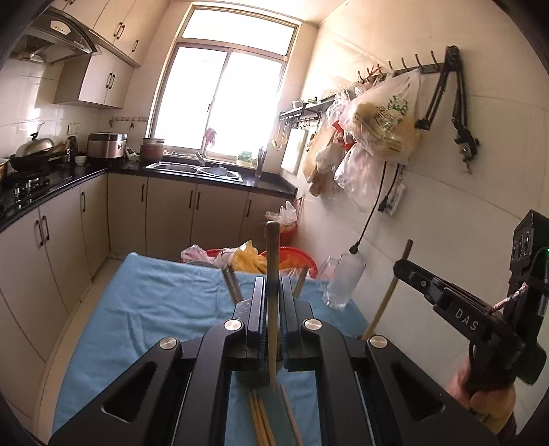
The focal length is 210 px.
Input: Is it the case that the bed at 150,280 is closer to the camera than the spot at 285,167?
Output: Not in view.
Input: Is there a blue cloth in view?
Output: Yep.
